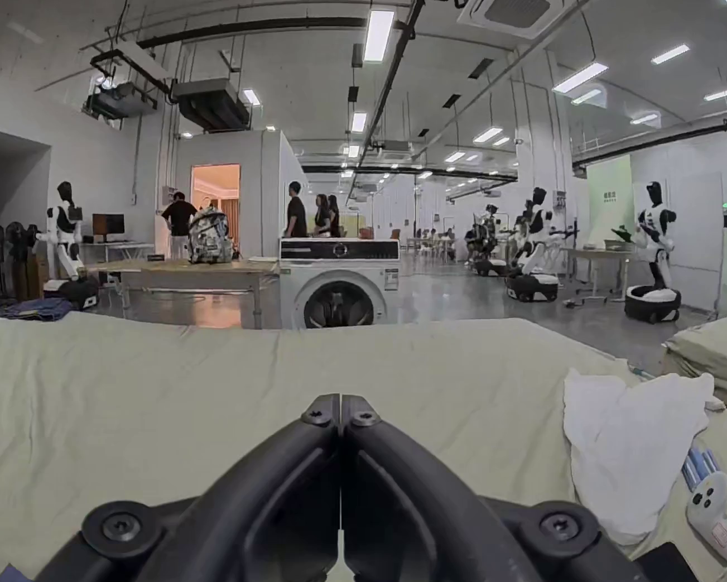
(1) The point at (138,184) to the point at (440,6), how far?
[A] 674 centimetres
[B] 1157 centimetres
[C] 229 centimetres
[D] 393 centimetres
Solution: A
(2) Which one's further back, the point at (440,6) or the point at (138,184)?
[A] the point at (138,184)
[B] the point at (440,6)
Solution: A
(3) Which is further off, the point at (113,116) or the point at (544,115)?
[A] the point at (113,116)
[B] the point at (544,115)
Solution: B
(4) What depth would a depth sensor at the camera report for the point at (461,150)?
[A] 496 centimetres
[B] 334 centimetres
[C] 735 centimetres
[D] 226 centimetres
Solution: C
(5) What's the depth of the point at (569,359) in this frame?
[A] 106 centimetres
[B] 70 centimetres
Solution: B
